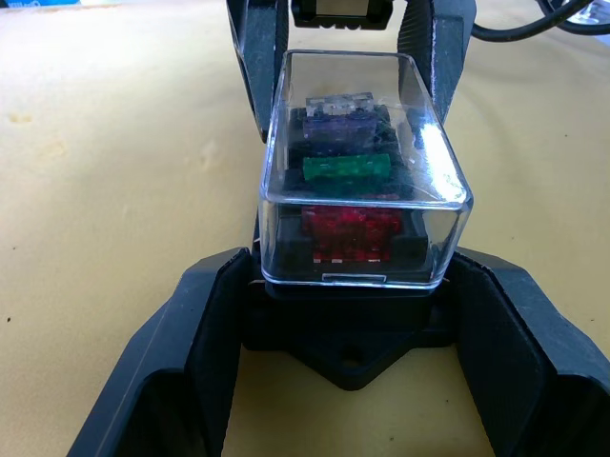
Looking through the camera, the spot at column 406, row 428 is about 86 mm away.
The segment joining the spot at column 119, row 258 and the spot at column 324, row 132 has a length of 75 mm.
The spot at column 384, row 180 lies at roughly 83 mm from the camera.
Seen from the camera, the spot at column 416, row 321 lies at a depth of 82 mm.
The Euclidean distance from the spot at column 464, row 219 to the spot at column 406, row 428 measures 49 mm.
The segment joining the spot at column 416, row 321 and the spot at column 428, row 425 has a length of 25 mm.
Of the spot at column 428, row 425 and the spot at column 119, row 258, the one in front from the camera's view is the spot at column 428, row 425.
